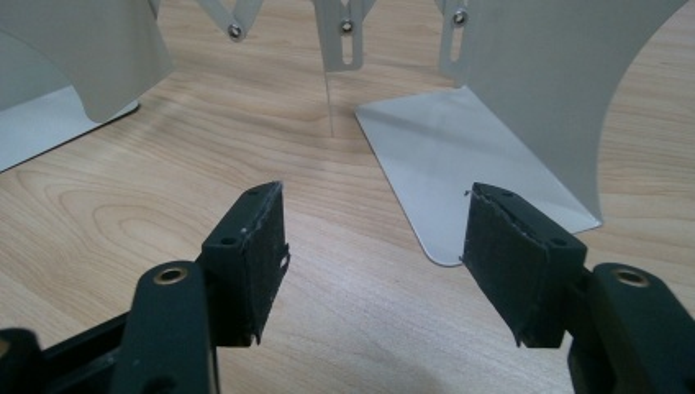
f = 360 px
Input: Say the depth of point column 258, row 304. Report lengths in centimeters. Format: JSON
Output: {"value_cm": 7.7}
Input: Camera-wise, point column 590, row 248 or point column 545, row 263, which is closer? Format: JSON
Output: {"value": "point column 545, row 263"}
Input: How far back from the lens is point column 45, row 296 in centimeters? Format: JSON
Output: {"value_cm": 15.7}
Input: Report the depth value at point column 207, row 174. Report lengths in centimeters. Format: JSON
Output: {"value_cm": 20.8}
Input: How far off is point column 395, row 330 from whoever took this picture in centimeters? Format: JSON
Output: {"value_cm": 13.7}
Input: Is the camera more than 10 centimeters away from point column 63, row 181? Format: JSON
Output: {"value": true}
